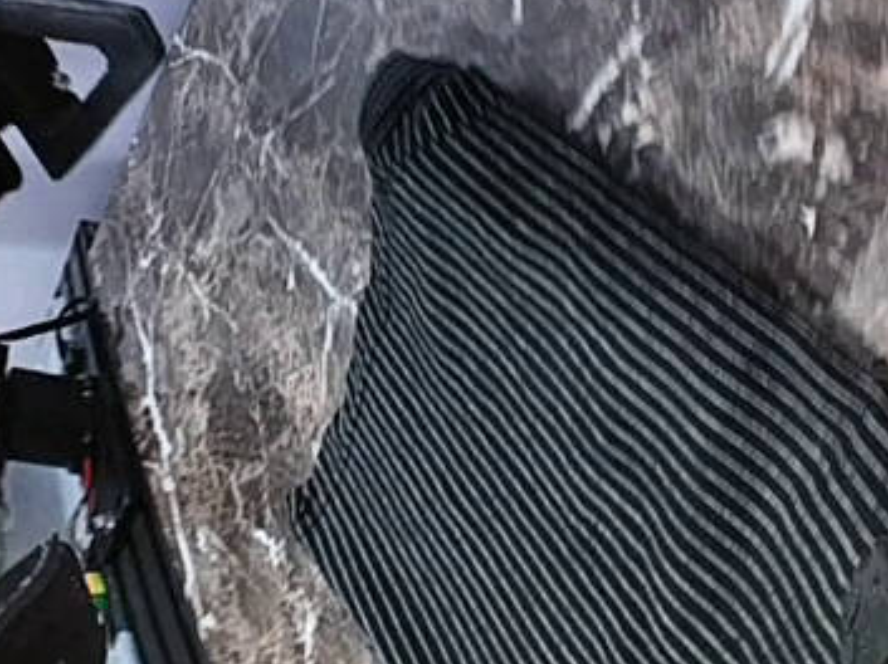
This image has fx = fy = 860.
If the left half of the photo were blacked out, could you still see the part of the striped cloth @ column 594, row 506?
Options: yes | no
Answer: yes
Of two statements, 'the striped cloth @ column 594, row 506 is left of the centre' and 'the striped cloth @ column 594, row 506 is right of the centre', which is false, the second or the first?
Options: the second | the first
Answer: the first
